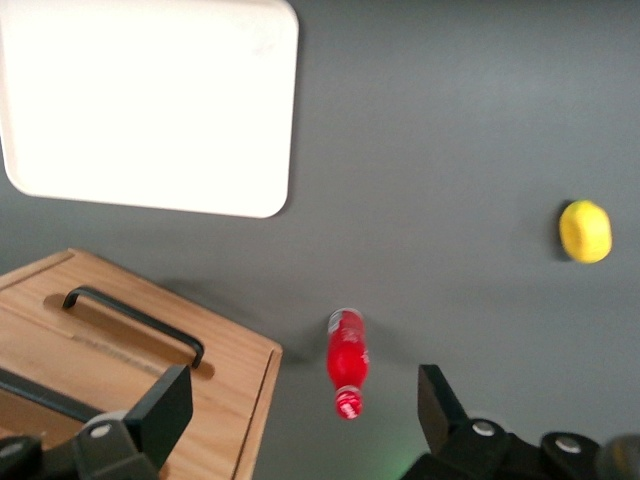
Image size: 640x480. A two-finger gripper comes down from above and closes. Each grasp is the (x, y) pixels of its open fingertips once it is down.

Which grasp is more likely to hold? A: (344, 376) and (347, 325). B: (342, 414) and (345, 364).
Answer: B

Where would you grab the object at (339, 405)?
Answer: [[326, 389], [369, 391]]

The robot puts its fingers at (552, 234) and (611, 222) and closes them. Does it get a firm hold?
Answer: Yes

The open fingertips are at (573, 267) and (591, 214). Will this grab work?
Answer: No

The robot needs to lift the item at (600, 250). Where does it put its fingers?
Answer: [[549, 228], [615, 235]]

